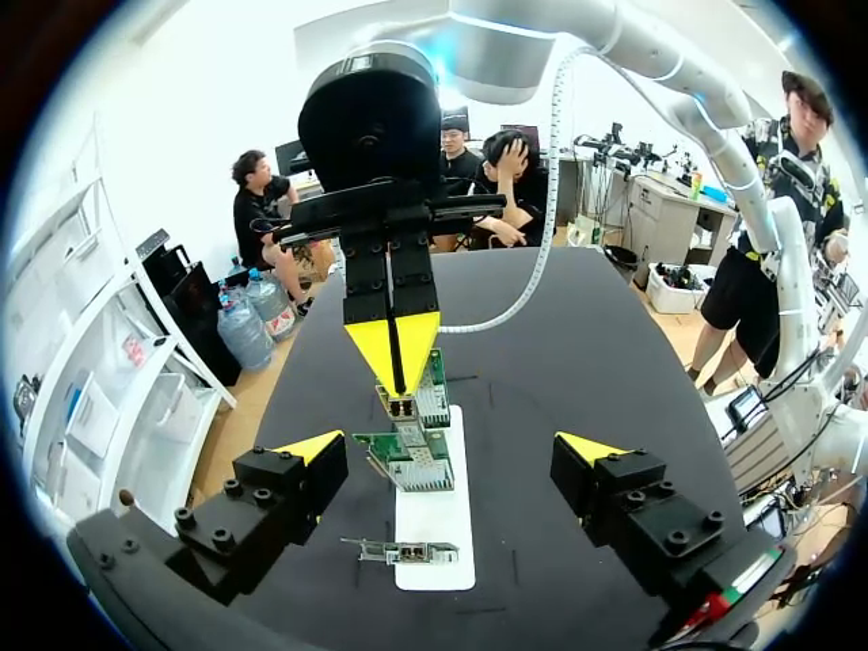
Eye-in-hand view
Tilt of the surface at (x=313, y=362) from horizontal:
0°
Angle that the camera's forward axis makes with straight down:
49°
